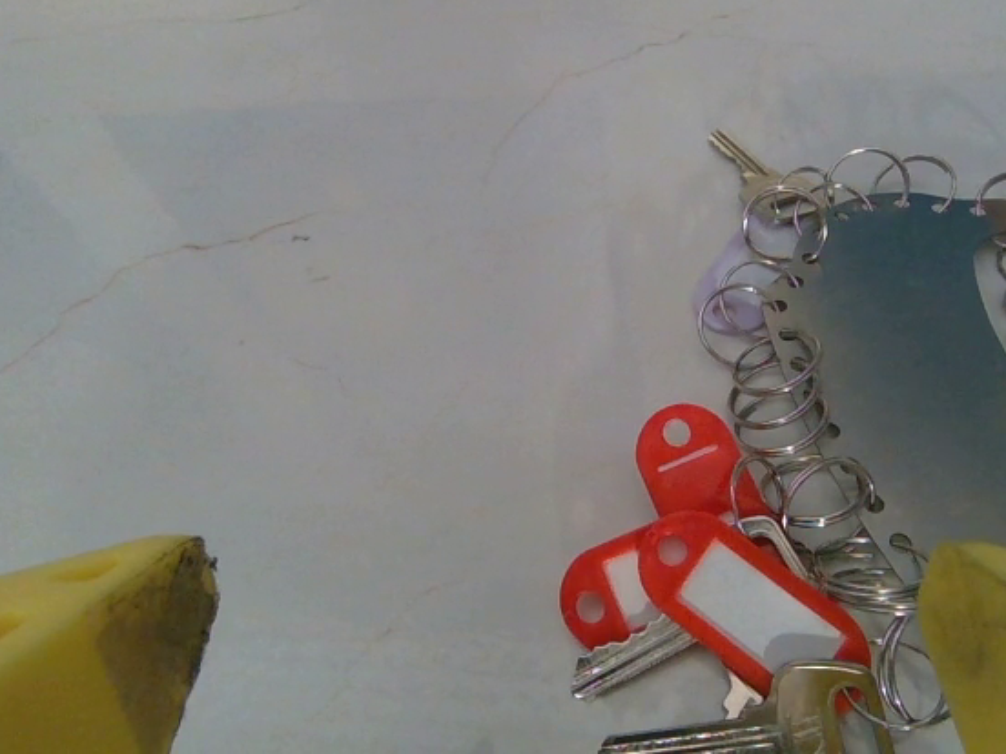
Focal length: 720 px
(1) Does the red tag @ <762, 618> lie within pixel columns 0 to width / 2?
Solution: no
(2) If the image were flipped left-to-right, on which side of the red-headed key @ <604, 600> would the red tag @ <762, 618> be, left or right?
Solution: left
